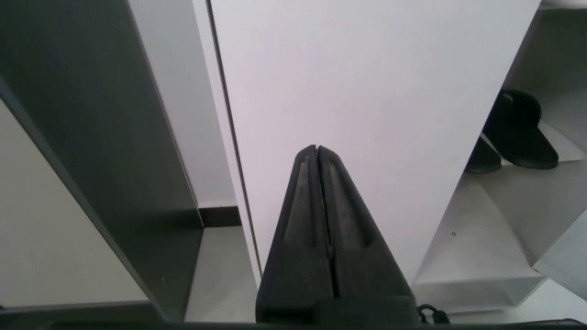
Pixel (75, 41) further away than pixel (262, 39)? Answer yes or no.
Yes.
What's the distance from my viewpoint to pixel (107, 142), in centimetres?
The camera's distance to pixel (107, 142) comes out to 38.8 cm.
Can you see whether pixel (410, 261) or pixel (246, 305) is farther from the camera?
Depth comparison of pixel (410, 261) and pixel (246, 305): the farther is pixel (246, 305).
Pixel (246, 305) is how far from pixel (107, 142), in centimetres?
Pixel (107, 142) and pixel (246, 305) sit about 42.4 cm from each other.
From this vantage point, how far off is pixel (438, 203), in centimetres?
The distance between the lens and pixel (438, 203) is 36.4 cm.
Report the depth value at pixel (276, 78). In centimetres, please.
The estimated depth of pixel (276, 78) from the camera is 25.5 cm.
